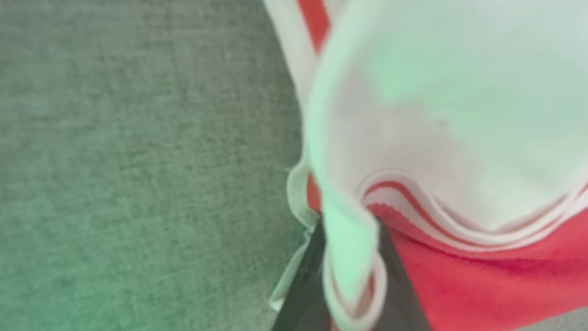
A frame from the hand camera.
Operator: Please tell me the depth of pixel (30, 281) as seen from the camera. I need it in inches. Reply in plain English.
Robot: 3.3 inches, roughly.
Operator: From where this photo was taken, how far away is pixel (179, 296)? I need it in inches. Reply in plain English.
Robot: Somewhere near 3.6 inches.
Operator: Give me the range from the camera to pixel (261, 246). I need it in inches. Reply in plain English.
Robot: That's 3.7 inches.
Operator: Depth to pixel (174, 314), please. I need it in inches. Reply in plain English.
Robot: Somewhere near 3.7 inches.
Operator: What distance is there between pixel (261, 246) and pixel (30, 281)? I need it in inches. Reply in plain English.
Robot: Around 1.8 inches.
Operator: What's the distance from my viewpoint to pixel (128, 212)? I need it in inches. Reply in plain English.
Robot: Roughly 3.2 inches from the viewpoint.
